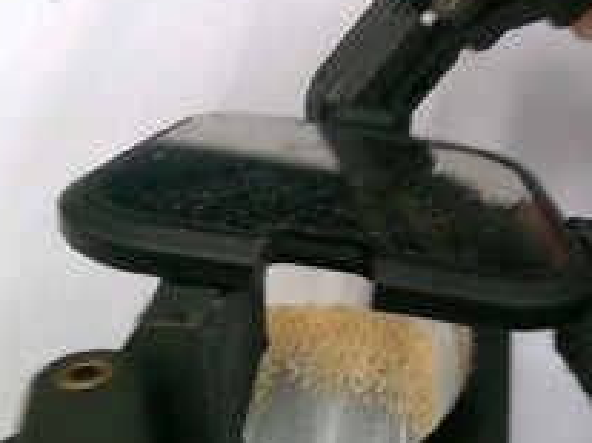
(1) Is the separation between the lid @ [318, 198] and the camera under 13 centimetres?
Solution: yes
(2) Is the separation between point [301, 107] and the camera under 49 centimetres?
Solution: yes
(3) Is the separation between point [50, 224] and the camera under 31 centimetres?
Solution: yes
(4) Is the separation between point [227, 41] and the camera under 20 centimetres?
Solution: no
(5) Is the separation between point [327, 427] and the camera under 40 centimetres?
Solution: yes
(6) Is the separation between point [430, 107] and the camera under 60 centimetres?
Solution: yes
